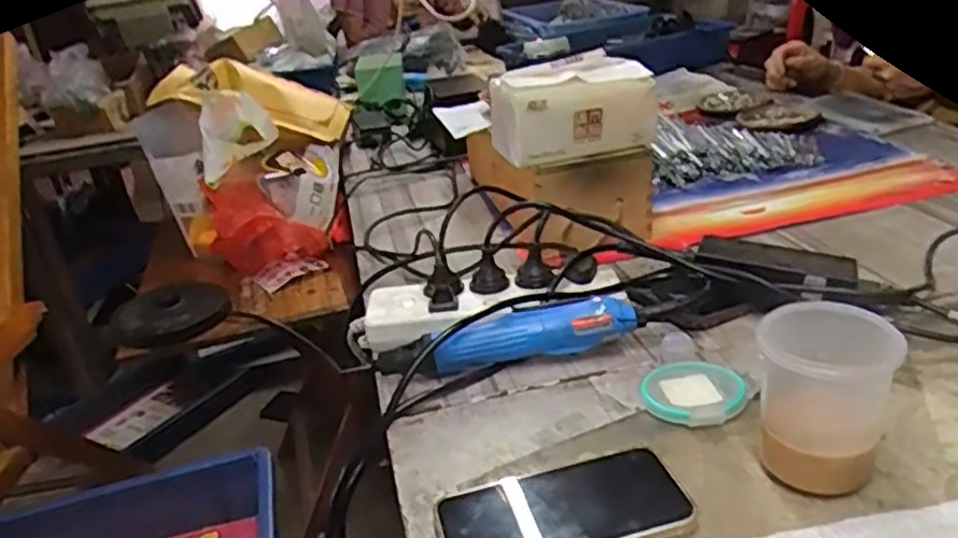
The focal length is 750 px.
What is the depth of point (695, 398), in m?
0.544
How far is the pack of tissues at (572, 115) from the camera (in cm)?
75.8
